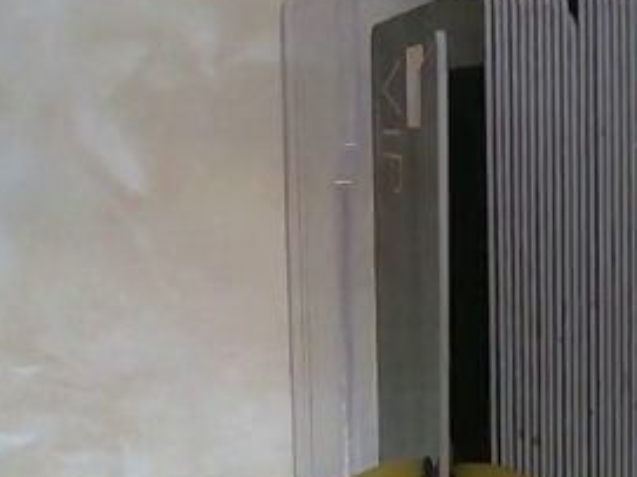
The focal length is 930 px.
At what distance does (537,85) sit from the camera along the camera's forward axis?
0.093 metres

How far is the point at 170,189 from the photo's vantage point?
16.4 cm

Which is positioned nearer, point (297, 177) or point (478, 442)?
point (478, 442)

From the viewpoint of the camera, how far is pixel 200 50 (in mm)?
160

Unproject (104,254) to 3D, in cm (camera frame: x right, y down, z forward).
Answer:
(-3.7, 0.3, 16.8)

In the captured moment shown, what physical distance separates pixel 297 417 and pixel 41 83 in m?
0.073

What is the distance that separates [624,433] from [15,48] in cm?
12.3

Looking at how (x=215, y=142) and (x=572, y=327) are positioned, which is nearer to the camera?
(x=572, y=327)

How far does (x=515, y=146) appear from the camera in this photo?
94mm

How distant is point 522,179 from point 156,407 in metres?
0.097

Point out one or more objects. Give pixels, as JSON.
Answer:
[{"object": "clear plastic box", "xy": [320, 247]}]

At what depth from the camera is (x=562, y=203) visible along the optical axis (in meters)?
0.094

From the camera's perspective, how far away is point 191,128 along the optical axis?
162 mm

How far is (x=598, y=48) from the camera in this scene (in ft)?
0.304

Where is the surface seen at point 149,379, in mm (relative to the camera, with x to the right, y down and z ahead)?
(-29, 24, 170)

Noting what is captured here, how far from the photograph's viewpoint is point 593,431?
0.097m
